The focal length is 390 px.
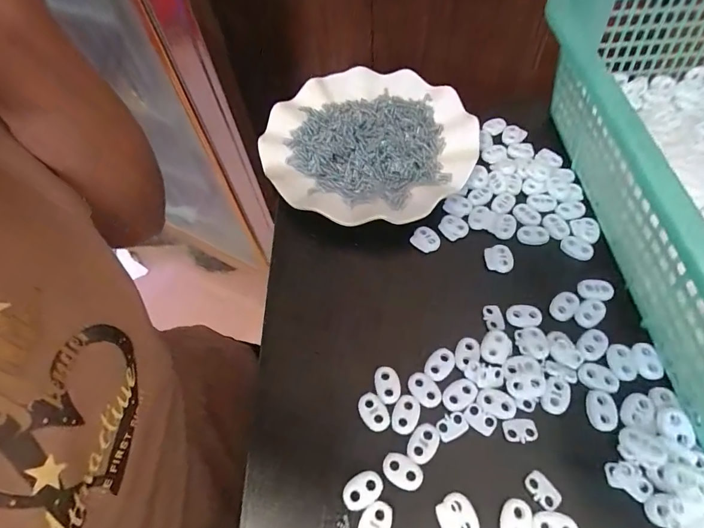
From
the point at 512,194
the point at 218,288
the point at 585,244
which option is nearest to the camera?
the point at 585,244

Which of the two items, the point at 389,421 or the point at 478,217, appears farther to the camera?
the point at 478,217

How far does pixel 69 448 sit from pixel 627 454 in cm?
28.9

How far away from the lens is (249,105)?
1.737 feet

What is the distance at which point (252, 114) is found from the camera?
0.54 meters

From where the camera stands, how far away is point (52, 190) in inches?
8.17

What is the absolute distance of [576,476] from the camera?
0.21 m

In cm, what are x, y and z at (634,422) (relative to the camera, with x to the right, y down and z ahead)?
(16.2, 9.1, 22.3)

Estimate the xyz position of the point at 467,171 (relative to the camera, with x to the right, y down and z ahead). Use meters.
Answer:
(0.091, -0.073, 0.306)

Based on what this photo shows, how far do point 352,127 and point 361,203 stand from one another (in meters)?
0.07

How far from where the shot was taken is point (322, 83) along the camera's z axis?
390 mm

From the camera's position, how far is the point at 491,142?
35.1cm

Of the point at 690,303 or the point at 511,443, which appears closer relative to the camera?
the point at 690,303

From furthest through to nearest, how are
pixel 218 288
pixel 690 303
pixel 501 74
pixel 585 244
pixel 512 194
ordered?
pixel 218 288
pixel 501 74
pixel 512 194
pixel 585 244
pixel 690 303

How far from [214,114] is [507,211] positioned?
1.482 ft

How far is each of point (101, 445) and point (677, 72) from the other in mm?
532

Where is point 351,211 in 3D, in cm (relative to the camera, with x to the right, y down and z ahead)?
(-0.1, -4.0, 30.0)

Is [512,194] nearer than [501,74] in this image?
Yes

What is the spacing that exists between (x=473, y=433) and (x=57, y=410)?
21.8 cm

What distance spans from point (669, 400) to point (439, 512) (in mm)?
151

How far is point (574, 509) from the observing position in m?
0.21

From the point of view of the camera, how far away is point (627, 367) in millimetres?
239

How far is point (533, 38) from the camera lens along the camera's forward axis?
0.34 m
